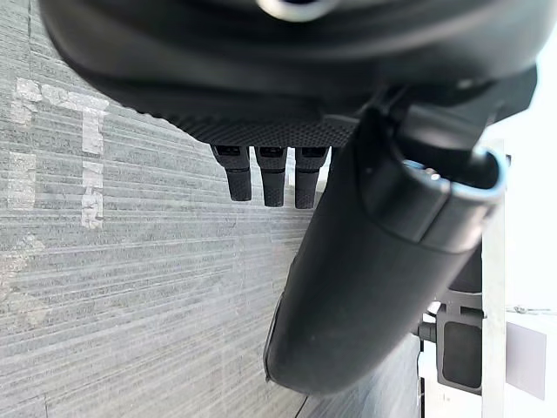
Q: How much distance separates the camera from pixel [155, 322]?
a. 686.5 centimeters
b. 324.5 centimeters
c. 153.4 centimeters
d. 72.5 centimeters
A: d
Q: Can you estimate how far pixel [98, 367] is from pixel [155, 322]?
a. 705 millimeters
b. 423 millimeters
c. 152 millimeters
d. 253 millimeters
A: c
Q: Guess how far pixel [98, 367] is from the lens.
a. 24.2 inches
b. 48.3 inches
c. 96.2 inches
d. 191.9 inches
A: a
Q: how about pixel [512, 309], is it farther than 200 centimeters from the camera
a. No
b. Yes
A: a
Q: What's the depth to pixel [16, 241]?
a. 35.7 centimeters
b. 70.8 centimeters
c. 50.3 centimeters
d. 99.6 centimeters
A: c
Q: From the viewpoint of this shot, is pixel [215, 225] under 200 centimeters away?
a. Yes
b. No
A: a
